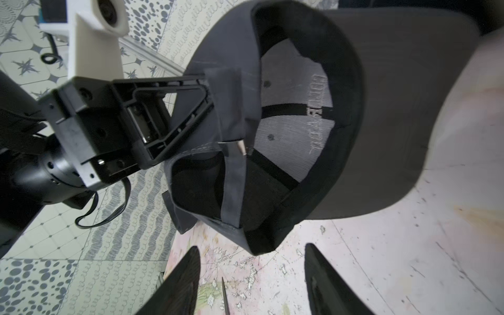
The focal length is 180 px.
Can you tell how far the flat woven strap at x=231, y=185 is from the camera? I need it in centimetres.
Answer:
~14.3 cm
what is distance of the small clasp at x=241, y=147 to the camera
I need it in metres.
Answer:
~0.129 m
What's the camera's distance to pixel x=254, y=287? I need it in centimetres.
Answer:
~30.7 cm
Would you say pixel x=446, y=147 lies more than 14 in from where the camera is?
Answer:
no
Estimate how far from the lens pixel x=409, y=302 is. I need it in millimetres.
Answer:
~163 mm
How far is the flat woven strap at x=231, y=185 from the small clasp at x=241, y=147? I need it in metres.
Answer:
~0.033 m
